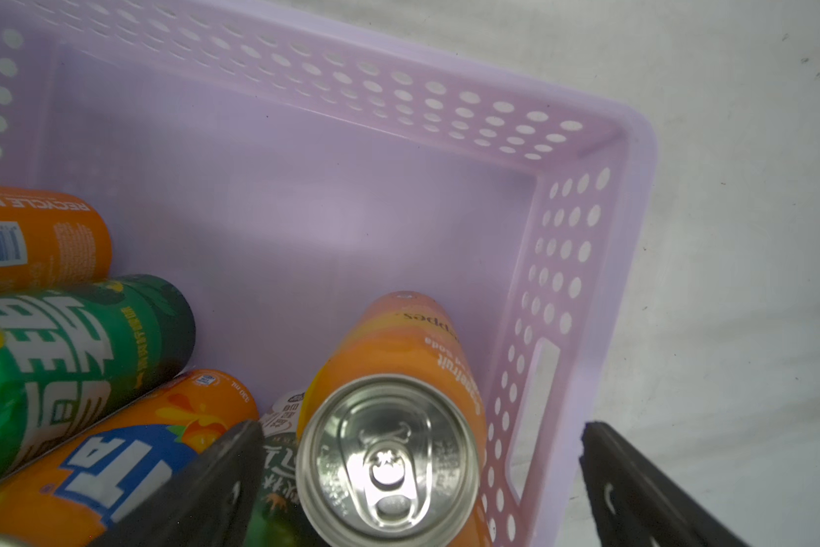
**Question:** What's the left-right separation from the fingertips to the orange can at (x=36, y=239) in inches? Say it as you would aloud.
**Answer:** Left seven inches

**Question:** Please give the horizontal and the vertical move that line up the jaws with the basket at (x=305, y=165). Use inches. Say it as you would aloud.
**Answer:** Left three inches / up two inches

**Question:** How far should the end effector advance along its axis to be level with the basket in inches? Say it as you would aloud.
**Answer:** Five inches

**Question:** How far forward is the orange can at (x=36, y=239), measured from the fingertips along where the gripper points in inches? Say it as you would aloud.
**Answer:** Three inches

